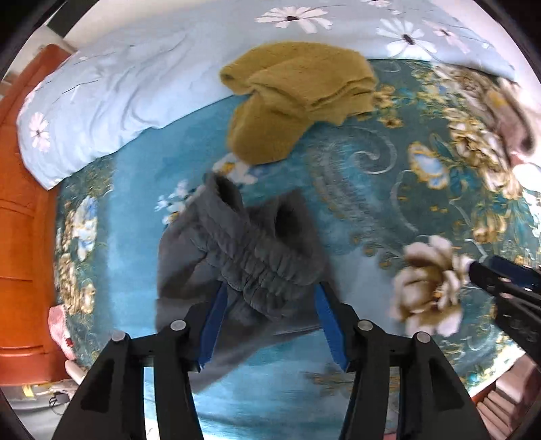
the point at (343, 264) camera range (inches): 11
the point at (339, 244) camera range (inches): 11
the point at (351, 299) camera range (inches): 10
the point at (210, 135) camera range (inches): 14
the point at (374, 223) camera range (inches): 10
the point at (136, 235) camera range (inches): 15
